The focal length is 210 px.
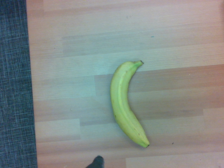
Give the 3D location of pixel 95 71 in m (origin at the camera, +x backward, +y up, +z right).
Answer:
(-0.437, 0.022, -0.035)

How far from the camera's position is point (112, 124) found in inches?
16.92

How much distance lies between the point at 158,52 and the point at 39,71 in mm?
253

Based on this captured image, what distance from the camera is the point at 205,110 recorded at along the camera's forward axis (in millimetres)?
426

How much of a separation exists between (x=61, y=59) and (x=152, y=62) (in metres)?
0.19

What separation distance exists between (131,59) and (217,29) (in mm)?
186

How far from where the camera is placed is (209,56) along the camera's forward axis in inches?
17.47

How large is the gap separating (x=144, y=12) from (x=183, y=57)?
0.412ft

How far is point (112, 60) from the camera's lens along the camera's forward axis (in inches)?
17.16

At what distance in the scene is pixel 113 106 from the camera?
1.339ft

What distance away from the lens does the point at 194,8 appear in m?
0.45

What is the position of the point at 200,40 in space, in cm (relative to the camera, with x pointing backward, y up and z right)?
(-44.0, 8.6, 18.1)

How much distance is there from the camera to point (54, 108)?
1.437 feet

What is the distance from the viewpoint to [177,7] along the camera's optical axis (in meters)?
0.46

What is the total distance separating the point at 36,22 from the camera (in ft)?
1.48

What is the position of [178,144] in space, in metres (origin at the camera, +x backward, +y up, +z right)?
(-0.422, -0.125, 0.131)

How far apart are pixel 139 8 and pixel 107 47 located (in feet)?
0.35

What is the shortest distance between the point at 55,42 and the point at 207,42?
1.032 feet
